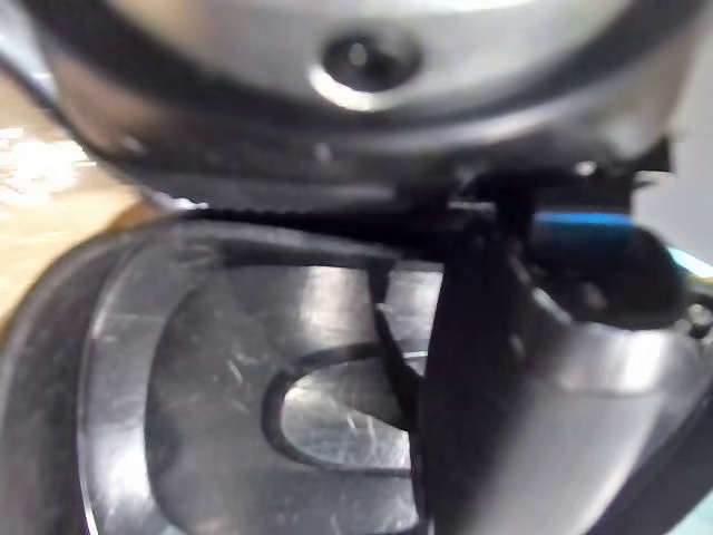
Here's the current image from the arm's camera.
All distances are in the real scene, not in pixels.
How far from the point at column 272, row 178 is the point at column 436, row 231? About 4.0 centimetres
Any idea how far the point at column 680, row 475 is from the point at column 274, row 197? About 21.4 centimetres
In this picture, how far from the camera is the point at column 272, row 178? About 6.0 centimetres
